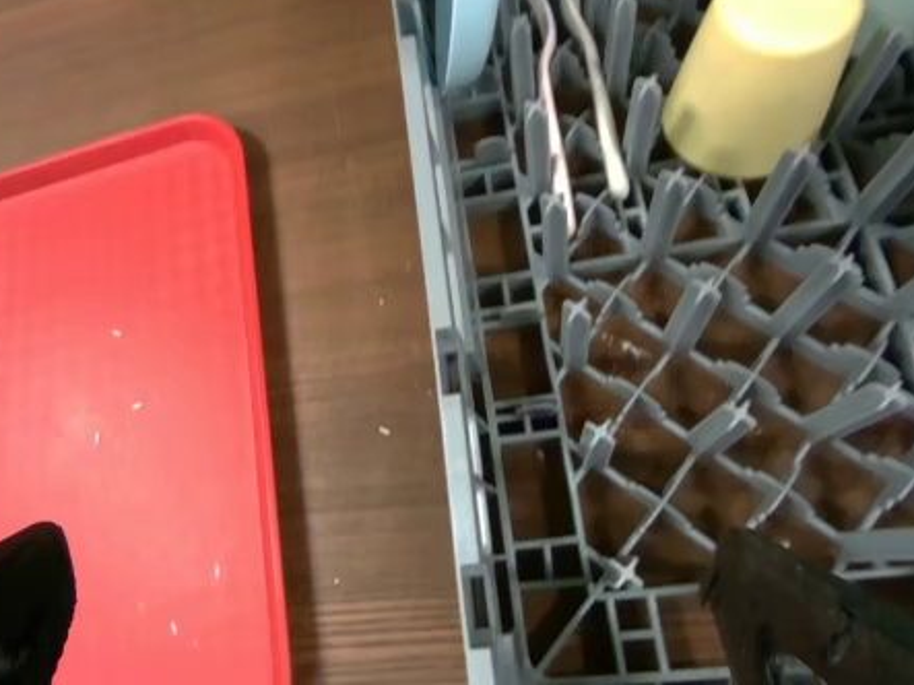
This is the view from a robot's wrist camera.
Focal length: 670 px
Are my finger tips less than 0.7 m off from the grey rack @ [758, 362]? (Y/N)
Y
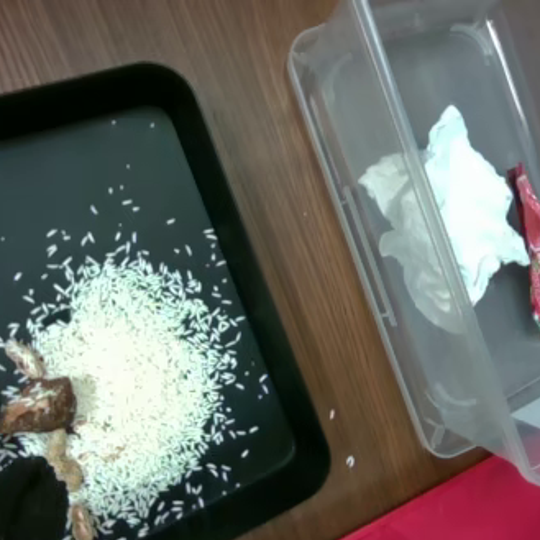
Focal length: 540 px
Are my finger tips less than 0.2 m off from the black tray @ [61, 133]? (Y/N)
N
